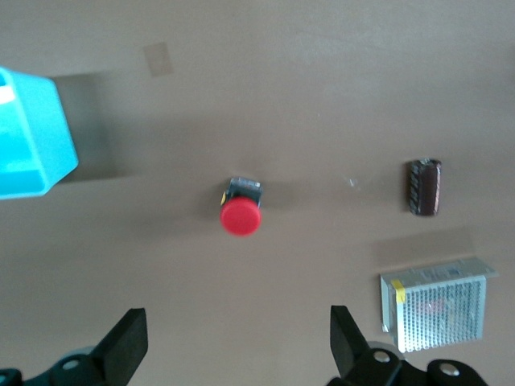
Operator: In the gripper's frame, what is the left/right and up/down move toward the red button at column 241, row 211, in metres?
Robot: The sideways and vertical offset from the gripper's axis to the red button at column 241, row 211 is 0.007 metres left and 0.038 metres up.
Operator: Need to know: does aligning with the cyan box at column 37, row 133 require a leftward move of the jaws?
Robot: yes
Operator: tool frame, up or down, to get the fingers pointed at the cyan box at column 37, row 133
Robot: In the gripper frame, pointing straight at the cyan box at column 37, row 133 requires the gripper to move up.
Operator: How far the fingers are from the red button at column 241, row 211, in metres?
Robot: The fingertips are 0.133 metres from the red button at column 241, row 211.
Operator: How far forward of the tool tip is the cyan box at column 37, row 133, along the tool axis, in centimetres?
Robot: The cyan box at column 37, row 133: 12.0 centimetres.
